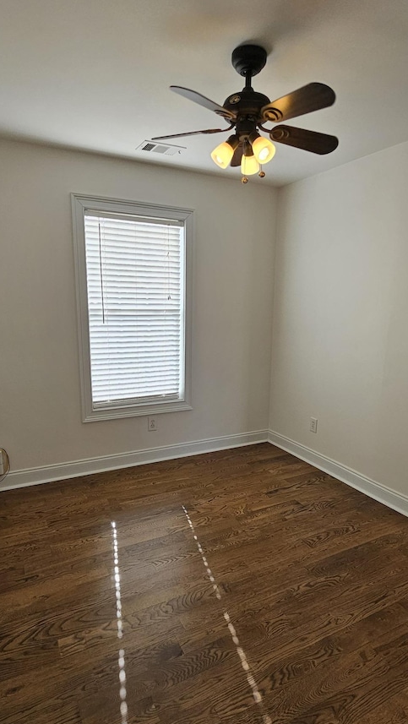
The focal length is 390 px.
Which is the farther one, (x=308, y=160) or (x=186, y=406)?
(x=186, y=406)

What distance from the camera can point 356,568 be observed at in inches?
85.2

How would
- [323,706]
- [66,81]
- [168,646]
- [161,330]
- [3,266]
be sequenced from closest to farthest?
[323,706] < [168,646] < [66,81] < [3,266] < [161,330]

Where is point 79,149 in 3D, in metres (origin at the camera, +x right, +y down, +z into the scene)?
(-0.93, -1.58, 3.03)

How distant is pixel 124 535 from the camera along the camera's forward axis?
2.47 meters

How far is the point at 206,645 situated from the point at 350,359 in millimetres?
2329

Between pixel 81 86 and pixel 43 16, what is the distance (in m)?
0.50

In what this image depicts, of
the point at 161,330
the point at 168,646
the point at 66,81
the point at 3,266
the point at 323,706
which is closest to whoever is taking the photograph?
the point at 323,706

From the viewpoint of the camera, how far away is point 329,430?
135 inches

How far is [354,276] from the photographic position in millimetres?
3138

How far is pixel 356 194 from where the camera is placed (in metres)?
3.08

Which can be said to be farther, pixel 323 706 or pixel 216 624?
pixel 216 624

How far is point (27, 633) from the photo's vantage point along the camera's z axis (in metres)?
1.71

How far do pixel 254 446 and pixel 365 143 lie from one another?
9.15 ft

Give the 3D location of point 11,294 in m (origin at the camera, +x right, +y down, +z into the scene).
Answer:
(-1.44, -0.49, 2.95)

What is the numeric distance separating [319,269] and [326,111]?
1.37 m

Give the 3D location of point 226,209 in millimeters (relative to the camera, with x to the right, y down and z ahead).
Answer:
(211, -1388, 3674)

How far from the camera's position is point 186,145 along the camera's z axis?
2830 millimetres

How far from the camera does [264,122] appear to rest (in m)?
1.80

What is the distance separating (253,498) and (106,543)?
115 cm

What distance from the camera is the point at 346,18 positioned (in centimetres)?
158

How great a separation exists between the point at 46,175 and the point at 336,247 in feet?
7.63

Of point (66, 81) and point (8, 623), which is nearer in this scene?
point (8, 623)
